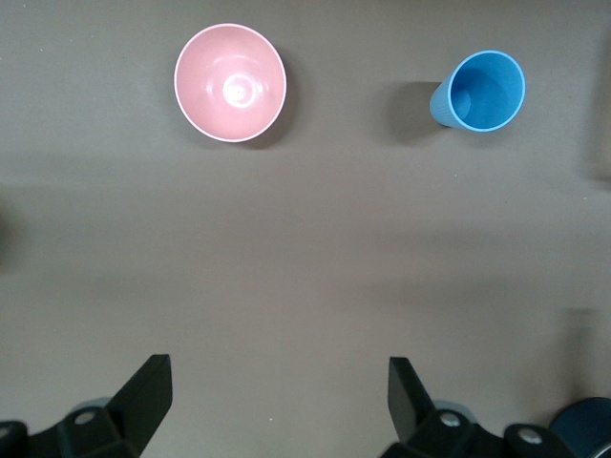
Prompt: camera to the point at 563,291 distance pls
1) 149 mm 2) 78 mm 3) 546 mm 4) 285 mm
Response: 3

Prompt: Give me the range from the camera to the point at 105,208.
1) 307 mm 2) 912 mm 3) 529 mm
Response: 3

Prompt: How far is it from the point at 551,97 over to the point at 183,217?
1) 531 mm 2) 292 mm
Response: 1

